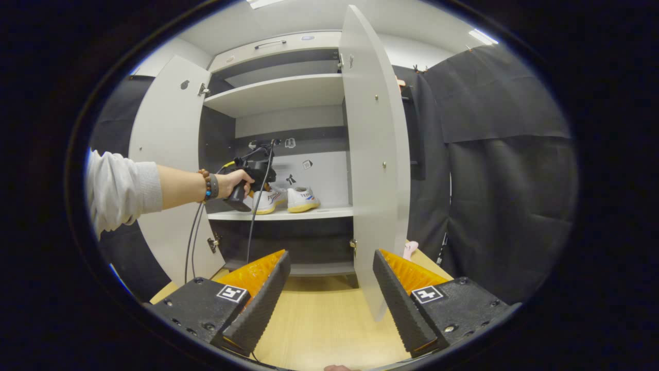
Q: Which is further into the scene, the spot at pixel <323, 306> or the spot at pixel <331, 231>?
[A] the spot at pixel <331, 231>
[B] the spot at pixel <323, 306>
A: A
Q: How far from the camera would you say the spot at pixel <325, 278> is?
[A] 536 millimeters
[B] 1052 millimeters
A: A
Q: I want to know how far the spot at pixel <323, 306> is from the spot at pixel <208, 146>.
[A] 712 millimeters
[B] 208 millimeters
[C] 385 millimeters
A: A
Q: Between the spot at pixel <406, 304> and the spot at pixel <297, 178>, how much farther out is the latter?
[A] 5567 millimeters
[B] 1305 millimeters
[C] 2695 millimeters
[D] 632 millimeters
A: D
